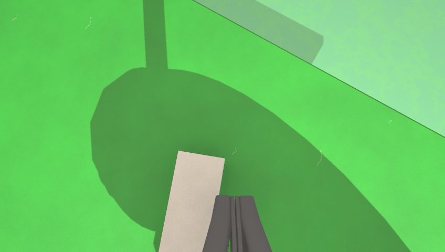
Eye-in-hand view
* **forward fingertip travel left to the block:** 0.7 cm.
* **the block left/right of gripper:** Left.
